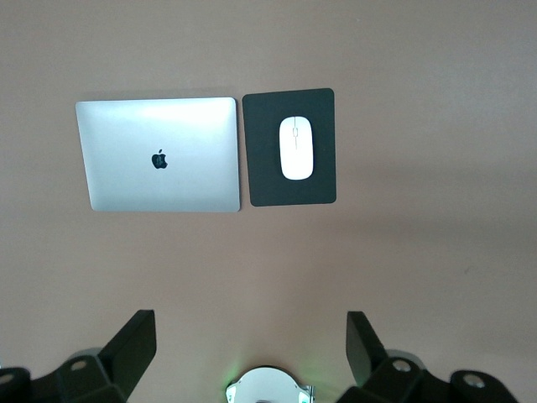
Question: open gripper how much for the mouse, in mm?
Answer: approx. 60 mm

